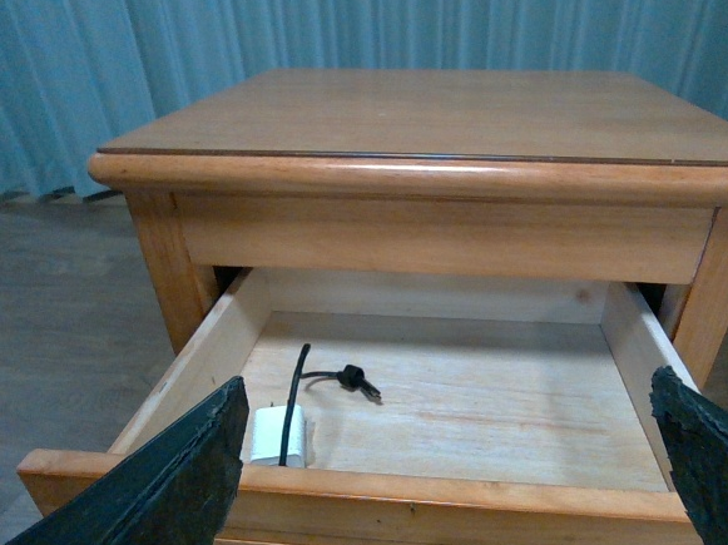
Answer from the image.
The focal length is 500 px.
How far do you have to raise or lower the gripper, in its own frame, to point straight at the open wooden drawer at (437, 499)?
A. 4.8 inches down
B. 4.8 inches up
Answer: A
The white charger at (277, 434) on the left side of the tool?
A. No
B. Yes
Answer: B
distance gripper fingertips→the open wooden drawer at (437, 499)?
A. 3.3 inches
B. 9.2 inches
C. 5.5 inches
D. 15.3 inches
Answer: C
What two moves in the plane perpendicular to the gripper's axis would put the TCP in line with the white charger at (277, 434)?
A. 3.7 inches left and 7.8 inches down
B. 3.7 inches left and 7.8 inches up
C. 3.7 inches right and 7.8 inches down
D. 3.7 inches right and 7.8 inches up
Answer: A
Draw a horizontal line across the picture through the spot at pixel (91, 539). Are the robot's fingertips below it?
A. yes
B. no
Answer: B
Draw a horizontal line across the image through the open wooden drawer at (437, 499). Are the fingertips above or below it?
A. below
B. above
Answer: B
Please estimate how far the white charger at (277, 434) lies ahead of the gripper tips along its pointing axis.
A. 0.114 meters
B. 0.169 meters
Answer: B
